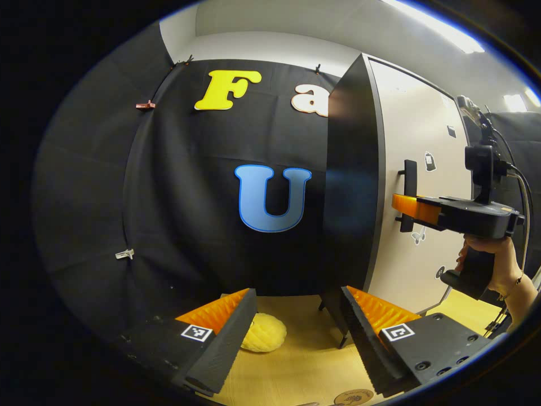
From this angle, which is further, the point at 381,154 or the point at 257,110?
the point at 257,110

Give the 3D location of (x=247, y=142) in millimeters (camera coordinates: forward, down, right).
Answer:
(734, -294, -105)

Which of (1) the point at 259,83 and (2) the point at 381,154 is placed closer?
(2) the point at 381,154

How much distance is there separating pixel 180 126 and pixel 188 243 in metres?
0.599

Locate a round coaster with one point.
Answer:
(354, 397)

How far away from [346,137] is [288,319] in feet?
2.588

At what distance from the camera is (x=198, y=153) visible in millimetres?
712

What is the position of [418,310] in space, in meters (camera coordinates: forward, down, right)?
(0.330, 0.406, 0.461)

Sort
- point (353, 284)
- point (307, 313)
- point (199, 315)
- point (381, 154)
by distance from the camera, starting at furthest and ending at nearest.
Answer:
point (307, 313) → point (353, 284) → point (381, 154) → point (199, 315)

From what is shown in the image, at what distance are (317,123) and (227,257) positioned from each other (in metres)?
0.827

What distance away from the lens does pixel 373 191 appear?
308 millimetres

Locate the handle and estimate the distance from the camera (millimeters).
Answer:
[409, 180], 250 millimeters

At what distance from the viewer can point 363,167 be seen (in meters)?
0.349

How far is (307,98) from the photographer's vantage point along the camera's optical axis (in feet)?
2.572

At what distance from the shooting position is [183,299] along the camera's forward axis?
73.8cm

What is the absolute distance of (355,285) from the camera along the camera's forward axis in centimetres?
33.8

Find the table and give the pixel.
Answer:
[305,366]

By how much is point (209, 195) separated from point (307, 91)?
0.783 meters

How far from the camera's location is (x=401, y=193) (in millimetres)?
291

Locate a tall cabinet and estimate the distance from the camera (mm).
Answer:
[352, 186], 408 mm

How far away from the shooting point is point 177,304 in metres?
0.734
